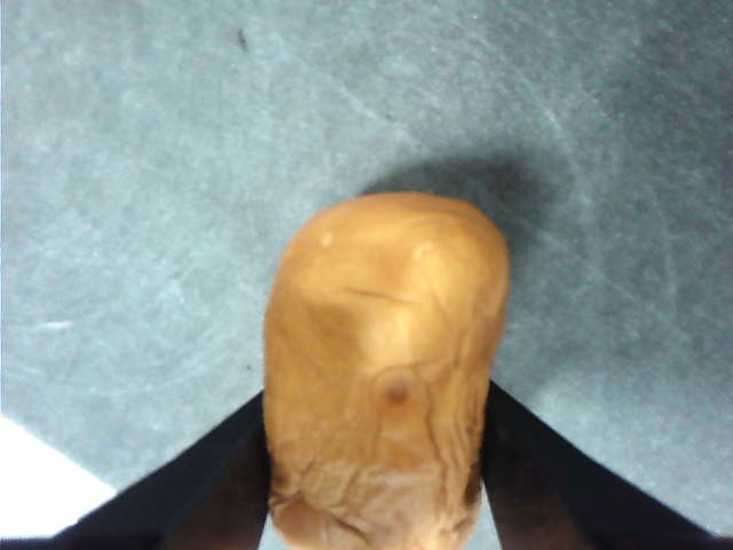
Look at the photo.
Between the spot at pixel (x=446, y=188) and the spot at pixel (x=209, y=228), what's the distance? (in cm) Reply in plain English. I get 6.3 centimetres.
Between the spot at pixel (x=265, y=282) and the spot at pixel (x=715, y=369), what's the distance? (in cm) Reply in plain English. I get 11.4 centimetres.
Between the spot at pixel (x=541, y=54) and the spot at pixel (x=190, y=441), what's the distance? (in cm) Reply in plain English. I get 14.2 centimetres.
how far away is the spot at pixel (x=446, y=188) from the camera in this shot
(in cm) Reply in plain English. It's 12.4 centimetres away.
Is the spot at pixel (x=541, y=54) in excess of 15 centimetres from the lens? No
Is it the spot at pixel (x=503, y=309) or the spot at pixel (x=715, y=369) that's farther from the camera? Reply in plain English. The spot at pixel (x=715, y=369) is the more distant one.
Depth of the spot at pixel (x=190, y=441) from the viewer? (in cm) Reply in plain English. 15.7 centimetres.
